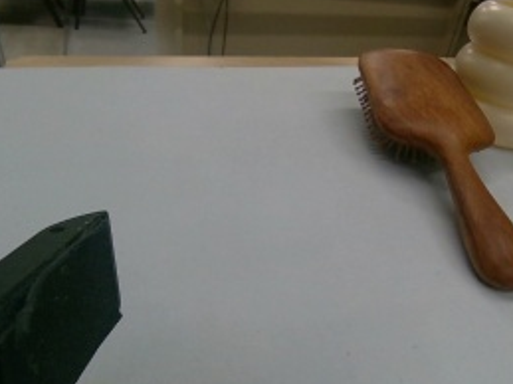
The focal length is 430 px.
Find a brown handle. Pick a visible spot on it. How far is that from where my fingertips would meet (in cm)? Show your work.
Where the fingertips would meet: pixel (321, 227), depth ≈ 11.2 cm
Brown handle: pixel (498, 248), depth ≈ 21.5 cm
Forward = object depth - fingertip depth = 21.5 - 11.2 = 10.3 cm
Right of the fingertips ≈ 9.8 cm
Down from the fingertips ≈ 1.2 cm
Straight-line distance = √(forward² + right² + down²) = √(10.3² + 9.8² + 1.2²) = 14.3 cm
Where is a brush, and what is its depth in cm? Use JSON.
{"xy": [424, 115], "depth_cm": 29.0}
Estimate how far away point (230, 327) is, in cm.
17.6
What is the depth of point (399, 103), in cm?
30.0
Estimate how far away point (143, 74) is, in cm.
39.2
